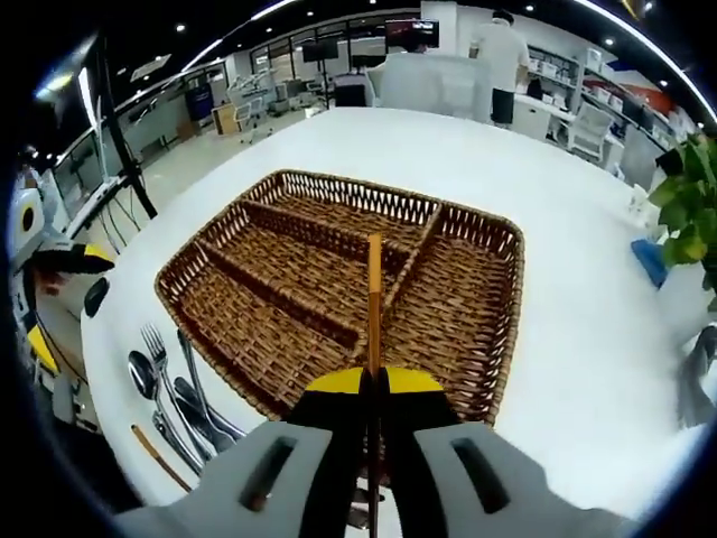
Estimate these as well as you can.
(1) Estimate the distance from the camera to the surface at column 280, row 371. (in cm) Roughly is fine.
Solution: 18 centimetres
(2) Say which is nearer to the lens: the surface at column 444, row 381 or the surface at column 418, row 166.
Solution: the surface at column 444, row 381
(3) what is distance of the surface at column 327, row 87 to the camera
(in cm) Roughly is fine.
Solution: 339 centimetres
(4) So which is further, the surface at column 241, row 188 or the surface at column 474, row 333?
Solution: the surface at column 241, row 188
